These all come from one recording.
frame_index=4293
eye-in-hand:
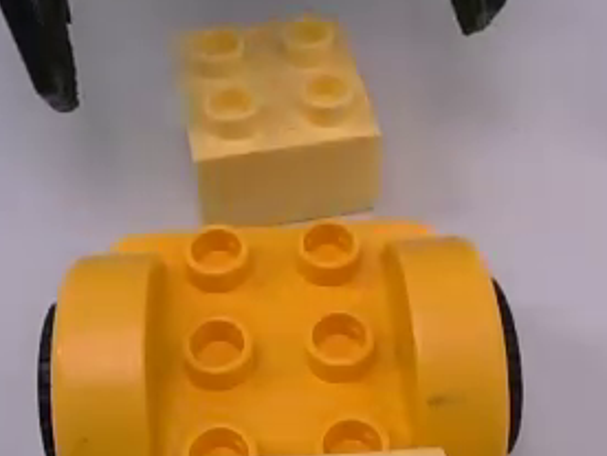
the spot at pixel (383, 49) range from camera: 192 millimetres
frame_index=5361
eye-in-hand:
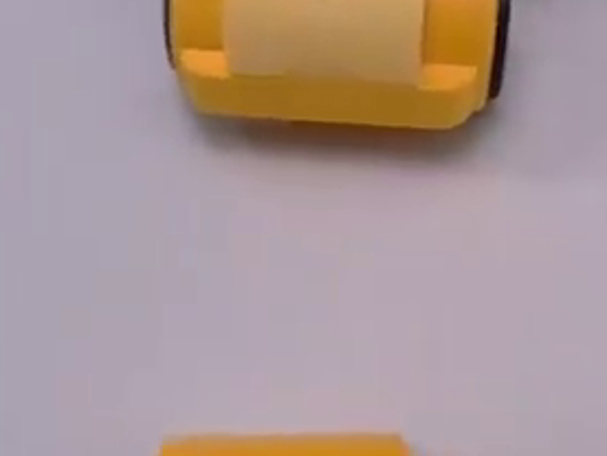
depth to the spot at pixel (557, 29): 181 millimetres
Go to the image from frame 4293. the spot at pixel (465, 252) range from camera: 117 millimetres
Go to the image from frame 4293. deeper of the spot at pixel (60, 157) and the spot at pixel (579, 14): the spot at pixel (579, 14)
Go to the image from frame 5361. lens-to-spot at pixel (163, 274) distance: 149 millimetres
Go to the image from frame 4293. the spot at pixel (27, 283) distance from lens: 151 millimetres
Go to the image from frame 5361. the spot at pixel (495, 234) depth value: 150 millimetres
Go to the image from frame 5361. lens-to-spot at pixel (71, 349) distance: 142 millimetres
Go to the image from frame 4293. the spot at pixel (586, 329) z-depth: 142 millimetres
